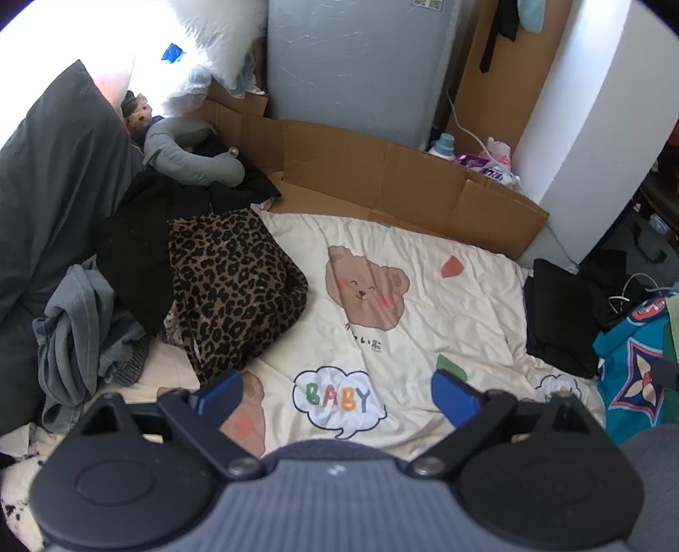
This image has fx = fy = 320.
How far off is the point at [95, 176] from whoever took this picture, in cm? 48.4
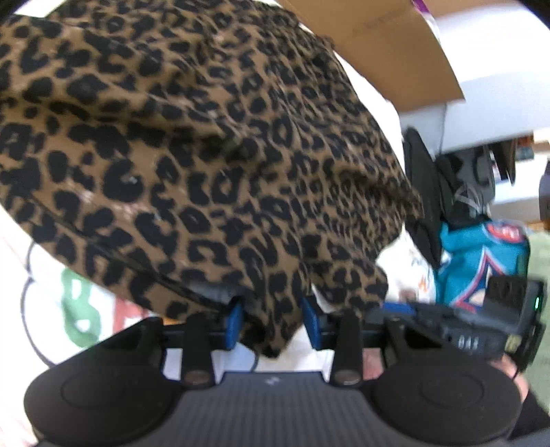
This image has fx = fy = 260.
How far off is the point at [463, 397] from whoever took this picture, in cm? 3.9
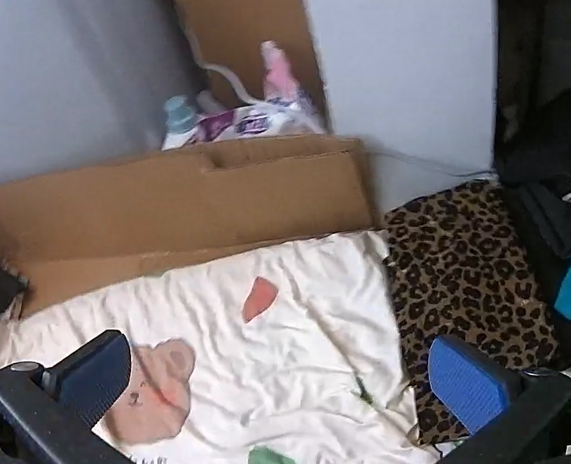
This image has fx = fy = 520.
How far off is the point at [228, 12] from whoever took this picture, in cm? 89.1
